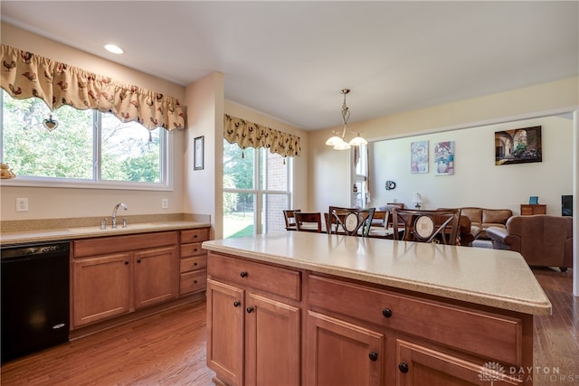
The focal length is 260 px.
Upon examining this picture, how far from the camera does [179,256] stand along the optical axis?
2.83m

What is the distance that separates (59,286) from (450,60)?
13.5ft

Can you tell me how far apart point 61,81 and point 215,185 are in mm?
1681

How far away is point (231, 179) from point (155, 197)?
48.0 inches

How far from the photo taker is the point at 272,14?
206 cm

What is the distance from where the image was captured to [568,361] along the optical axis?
73.7 inches

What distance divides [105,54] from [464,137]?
7.43m

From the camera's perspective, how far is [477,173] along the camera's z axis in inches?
253

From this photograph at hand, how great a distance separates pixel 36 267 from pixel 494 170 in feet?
26.5

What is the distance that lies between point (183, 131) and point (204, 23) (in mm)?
1547

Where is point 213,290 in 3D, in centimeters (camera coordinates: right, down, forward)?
(-46, 59, 158)

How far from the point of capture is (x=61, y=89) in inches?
94.4

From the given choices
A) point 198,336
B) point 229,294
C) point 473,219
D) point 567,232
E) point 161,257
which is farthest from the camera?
point 473,219

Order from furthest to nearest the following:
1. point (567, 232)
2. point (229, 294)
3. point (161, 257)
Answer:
1. point (567, 232)
2. point (161, 257)
3. point (229, 294)

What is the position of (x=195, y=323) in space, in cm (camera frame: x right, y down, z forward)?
(-89, 124, 249)

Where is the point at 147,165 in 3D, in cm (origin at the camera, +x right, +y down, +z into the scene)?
(-171, -33, 315)

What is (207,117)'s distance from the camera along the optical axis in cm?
313

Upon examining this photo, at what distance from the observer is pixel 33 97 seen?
2246 mm

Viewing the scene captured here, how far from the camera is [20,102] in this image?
2.29 m

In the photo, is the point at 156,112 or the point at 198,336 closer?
the point at 198,336

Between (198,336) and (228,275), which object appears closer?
(228,275)

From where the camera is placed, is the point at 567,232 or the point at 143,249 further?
the point at 567,232

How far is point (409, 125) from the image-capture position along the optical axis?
13.9 feet
